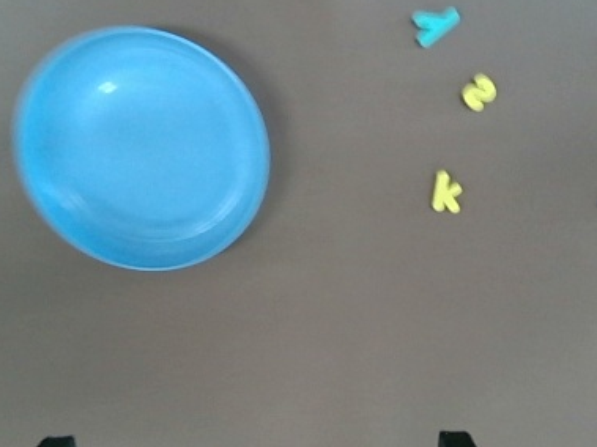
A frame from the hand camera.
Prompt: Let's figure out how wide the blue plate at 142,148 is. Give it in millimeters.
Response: Probably around 199 mm.

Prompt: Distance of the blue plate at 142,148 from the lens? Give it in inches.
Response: Roughly 19.7 in.

